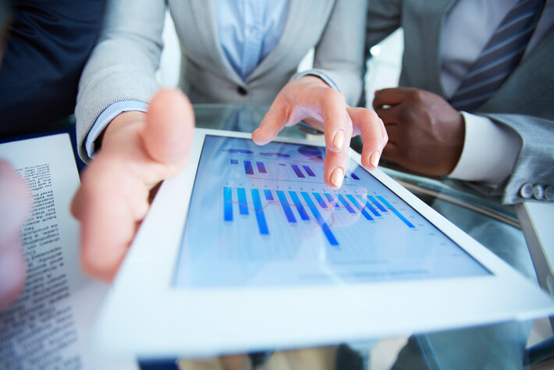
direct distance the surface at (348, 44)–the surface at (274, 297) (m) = 0.420
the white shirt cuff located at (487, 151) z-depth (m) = 0.344
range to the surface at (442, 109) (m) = 0.350
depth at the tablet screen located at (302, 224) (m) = 0.198
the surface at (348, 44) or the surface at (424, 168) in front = surface at (424, 168)
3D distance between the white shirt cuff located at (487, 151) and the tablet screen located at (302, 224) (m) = 0.269
